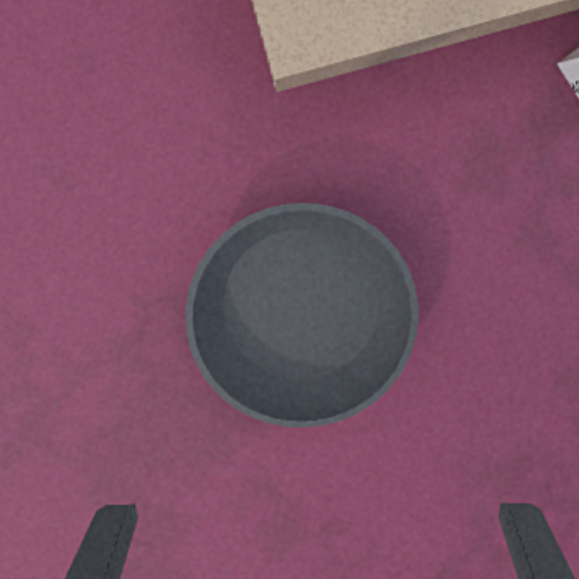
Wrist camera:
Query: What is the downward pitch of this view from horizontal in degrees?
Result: roughly 75°
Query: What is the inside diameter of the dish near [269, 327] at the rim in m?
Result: roughly 0.072 m
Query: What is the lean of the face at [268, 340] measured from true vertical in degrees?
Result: roughly 90°
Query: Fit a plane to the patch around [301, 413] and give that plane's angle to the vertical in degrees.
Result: roughly 19°
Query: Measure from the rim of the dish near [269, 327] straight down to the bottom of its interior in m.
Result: roughly 0.016 m
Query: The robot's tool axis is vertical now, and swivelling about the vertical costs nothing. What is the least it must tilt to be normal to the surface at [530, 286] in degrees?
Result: roughly 0°
